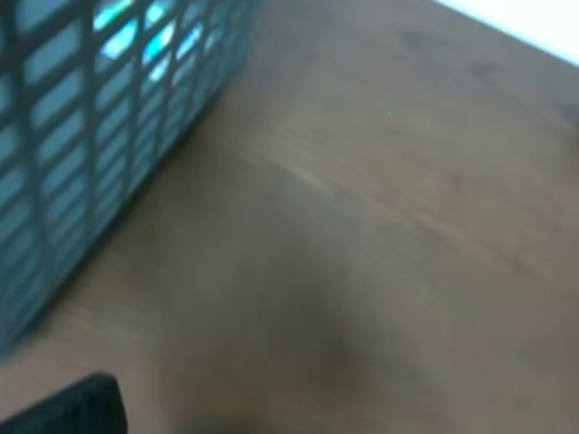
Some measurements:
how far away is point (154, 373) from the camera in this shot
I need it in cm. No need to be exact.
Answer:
37
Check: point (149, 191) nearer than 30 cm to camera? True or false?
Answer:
false
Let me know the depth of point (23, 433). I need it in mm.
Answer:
82
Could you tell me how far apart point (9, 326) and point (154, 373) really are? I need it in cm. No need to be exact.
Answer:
8
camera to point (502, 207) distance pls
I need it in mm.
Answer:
495
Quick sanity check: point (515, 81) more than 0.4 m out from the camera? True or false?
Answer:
true
